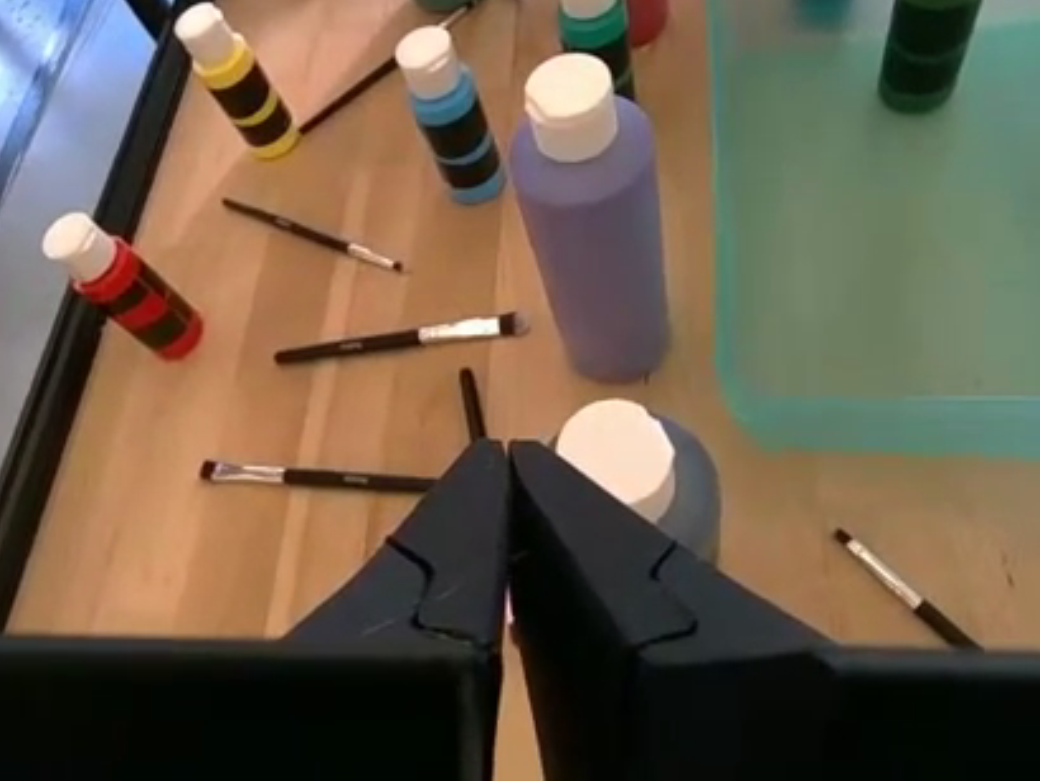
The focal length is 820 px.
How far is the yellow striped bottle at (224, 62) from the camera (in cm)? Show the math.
Physical span ≈ 10.1 cm
Endpoints: (186, 10), (288, 149)
Span in pixels = √((288 − 186)² + (149 − 10)²) = 172 px
Depth = focal length × physical span ÷ span in pixels = 820 × 10.1 ÷ 172 = 48.2 cm
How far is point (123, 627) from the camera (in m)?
0.391
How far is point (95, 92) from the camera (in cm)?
214.2
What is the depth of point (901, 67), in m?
0.382
